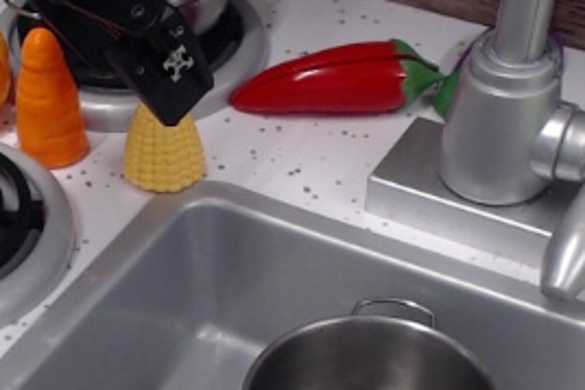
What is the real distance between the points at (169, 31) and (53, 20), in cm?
7.3
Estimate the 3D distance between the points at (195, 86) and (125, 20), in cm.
5.7
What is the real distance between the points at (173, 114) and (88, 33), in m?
0.07
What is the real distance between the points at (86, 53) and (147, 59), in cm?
7.9
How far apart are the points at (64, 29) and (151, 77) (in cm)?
7.0
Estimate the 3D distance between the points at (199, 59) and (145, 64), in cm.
3.1
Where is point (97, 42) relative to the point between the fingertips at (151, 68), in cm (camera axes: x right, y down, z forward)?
-2.3, -1.3, 1.1
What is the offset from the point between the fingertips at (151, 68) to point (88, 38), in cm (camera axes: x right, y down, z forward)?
-2.6, -1.4, 0.7
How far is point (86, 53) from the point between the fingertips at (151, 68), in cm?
3.1
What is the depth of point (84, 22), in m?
0.54
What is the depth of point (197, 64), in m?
0.50
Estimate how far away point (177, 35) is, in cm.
47.7
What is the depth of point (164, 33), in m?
0.46
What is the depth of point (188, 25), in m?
0.48
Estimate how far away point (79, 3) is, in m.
0.47
